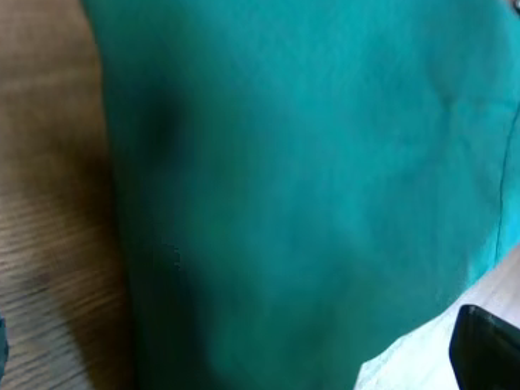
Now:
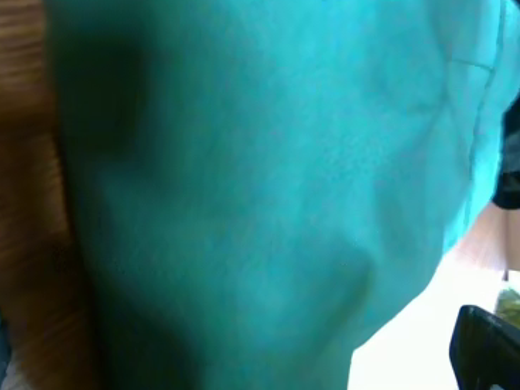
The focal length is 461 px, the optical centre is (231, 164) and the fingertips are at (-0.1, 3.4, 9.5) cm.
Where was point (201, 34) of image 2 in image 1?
[210, 83]
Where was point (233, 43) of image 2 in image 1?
[235, 90]
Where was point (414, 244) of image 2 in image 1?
[421, 262]
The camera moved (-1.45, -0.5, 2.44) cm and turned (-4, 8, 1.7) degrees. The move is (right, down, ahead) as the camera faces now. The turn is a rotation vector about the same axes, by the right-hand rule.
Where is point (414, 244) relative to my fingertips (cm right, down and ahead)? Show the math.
Same point in image 1: (421, 262)
Lens distortion: small
Corrected for the turn = (421, 262) rotated by (4, -8, -1.7) degrees = (350, 221)
Parallax in x = 350 − 414 = -64 px
Pixels from centre = 350 − 231 = 119 px
Depth = (focal length × move right − pixels from centre × move ahead) ÷ parallax = (461 × (-1.45) − 119 × 2.44) ÷ (-64) = (-668.45 − 290.36) ÷ (-64) = -958.81 ÷ (-64) = 15.0 cm
Right of the camera = (x − centre x) × depth ÷ focal length = (414 − 231) × 15.0 ÷ 461 = 6.0 cm
Down from the camera = (y − centre y) × depth ÷ focal length = (244 − 164) × 15.0 ÷ 461 = 2.6 cm
From the fingertips = (right, down, depth) − fingertips = (6.0, 2.6, 15.0) − (-0.1, 3.4, 9.5) = (6.1, -0.8, 5.5) cm
Would closing now pinch that exact spot? no
